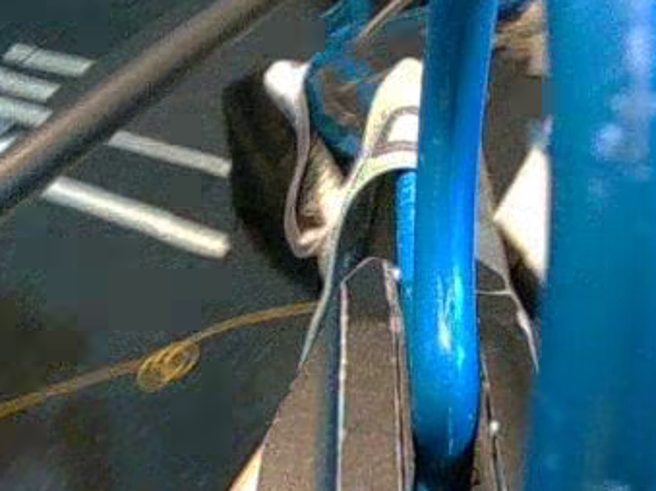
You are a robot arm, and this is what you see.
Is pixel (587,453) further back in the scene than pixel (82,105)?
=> nope
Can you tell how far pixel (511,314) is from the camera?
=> 8.5 centimeters
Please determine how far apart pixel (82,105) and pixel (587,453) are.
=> 34.6 centimeters
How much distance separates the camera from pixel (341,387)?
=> 7.5 centimeters
